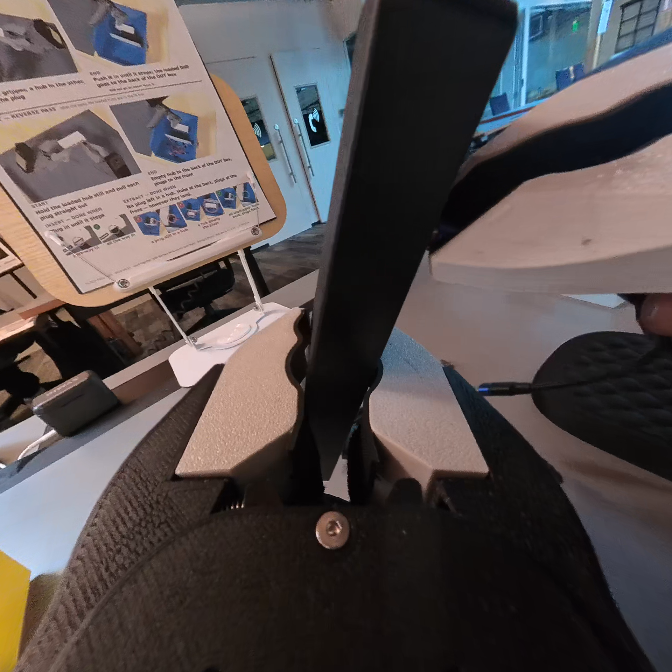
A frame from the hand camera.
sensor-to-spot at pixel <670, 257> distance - 4 centimetres
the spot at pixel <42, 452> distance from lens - 38 centimetres
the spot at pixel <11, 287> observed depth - 203 centimetres
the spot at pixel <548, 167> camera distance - 7 centimetres
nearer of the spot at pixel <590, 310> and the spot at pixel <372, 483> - the spot at pixel <372, 483>
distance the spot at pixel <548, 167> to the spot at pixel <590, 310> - 34 centimetres
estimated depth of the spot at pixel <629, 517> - 16 centimetres
